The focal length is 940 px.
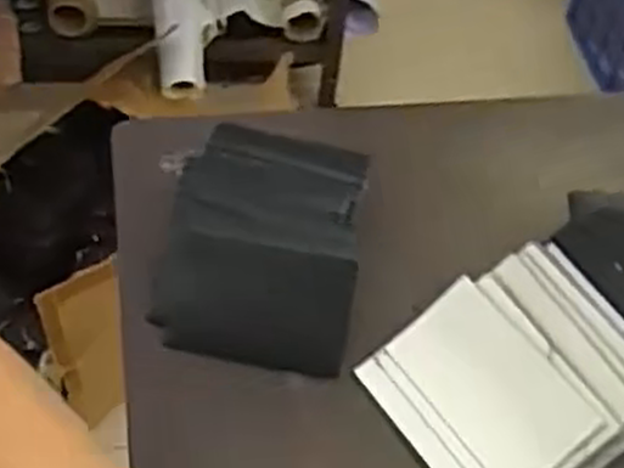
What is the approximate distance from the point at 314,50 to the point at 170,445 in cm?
156.4

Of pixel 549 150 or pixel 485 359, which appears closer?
pixel 485 359

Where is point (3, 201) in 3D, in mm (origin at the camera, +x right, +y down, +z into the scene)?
(-513, -54, 1535)

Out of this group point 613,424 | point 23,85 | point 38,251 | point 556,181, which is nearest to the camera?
point 613,424

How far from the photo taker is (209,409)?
1.654ft

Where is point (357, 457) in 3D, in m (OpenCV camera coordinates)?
(0.023, 0.117, 0.492)

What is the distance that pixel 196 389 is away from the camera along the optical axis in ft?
1.676

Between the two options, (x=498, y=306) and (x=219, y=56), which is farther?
(x=219, y=56)

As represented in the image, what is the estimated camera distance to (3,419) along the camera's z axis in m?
0.328

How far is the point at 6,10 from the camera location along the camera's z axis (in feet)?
5.831

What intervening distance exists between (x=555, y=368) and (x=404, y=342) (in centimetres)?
8.2

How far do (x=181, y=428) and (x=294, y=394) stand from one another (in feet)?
0.210

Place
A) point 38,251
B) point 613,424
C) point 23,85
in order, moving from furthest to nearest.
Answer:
point 23,85
point 38,251
point 613,424

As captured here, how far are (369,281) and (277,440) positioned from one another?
0.110 metres

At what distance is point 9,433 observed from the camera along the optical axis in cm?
32.6

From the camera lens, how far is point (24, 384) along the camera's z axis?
1.142 ft

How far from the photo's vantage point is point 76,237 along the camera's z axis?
1.555m

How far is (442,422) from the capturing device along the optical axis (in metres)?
0.498

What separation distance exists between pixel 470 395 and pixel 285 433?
3.92 inches

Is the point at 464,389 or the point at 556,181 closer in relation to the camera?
the point at 464,389

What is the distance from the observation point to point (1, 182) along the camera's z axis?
1534 mm

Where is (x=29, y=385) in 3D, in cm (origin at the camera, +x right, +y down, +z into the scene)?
(-10.7, 5.7, 34.8)

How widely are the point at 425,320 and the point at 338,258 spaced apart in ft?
0.196
